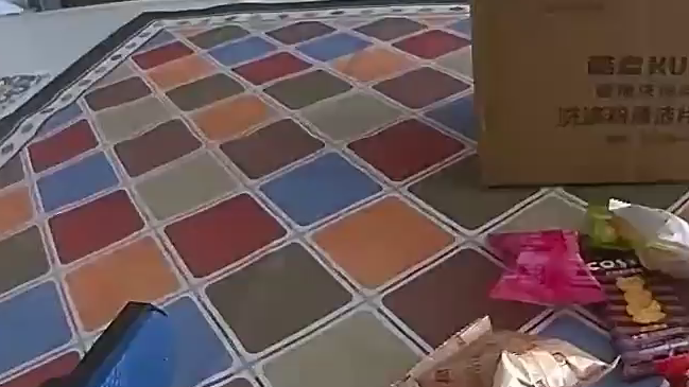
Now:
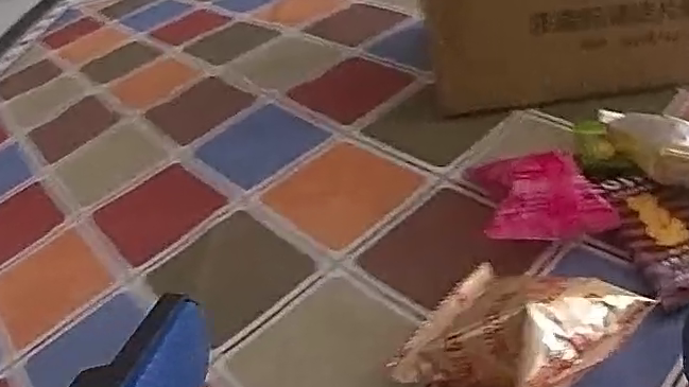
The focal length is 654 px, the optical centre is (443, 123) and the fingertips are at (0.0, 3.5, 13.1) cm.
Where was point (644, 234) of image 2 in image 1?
[624, 311]
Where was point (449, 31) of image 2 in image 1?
[490, 116]
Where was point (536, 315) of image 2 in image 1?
[507, 363]
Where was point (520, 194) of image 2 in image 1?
[523, 264]
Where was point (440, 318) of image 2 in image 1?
[438, 355]
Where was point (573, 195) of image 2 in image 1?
[568, 270]
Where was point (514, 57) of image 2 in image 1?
[545, 143]
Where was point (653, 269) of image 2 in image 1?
[623, 341]
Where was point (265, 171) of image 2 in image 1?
[321, 212]
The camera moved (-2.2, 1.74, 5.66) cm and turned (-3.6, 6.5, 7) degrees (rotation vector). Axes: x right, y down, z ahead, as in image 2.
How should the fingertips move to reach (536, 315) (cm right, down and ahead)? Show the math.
Match in image 1: (507, 363)
Lens distortion: small
Corrected for the turn = (507, 363) rotated by (3.6, -6.5, -7) degrees = (458, 311)
Shift in x = 458 - 536 = -78 px
Pixels from centre = 458 - 443 = 15 px
Depth = (focal length * move right - pixels from centre * move ahead) / shift = (654 * (-2.2) - 15 * 5.66) / (-78) = (-1438.8 - 84.9) / (-78) = -1523.7 / (-78) = 19.5 cm
Right of the camera ≈ 2.9 cm
Down from the camera ≈ 6.0 cm
Offset = (right, down, depth) - fingertips = (2.9, 6.0, 19.5) - (0.0, 3.5, 13.1) = (2.9, 2.5, 6.4) cm
Would the fingertips close on that exact spot? no
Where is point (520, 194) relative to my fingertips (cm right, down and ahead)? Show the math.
Match in image 1: (523, 264)
Lens distortion: small
Corrected for the turn = (523, 264) rotated by (3.6, -6.5, -7) degrees = (462, 214)
Shift in x = 462 - 520 = -58 px
Pixels from centre = 462 - 443 = 19 px
Depth = (focal length * move right - pixels from centre * move ahead) / shift = (654 * (-2.2) - 19 * 5.66) / (-58) = (-1438.8 - 107.54) / (-58) = -1546.34 / (-58) = 26.7 cm
Right of the camera = (x - centre x) * depth / focal length = (520 - 443) * 26.7 / 654 = 3.1 cm
Down from the camera = (y - centre y) * depth / focal length = (194 - 123) * 26.7 / 654 = 2.9 cm
Offset = (right, down, depth) - fingertips = (3.1, 2.9, 26.7) - (0.0, 3.5, 13.1) = (3.1, -0.6, 13.6) cm
Would the fingertips close on that exact spot? no
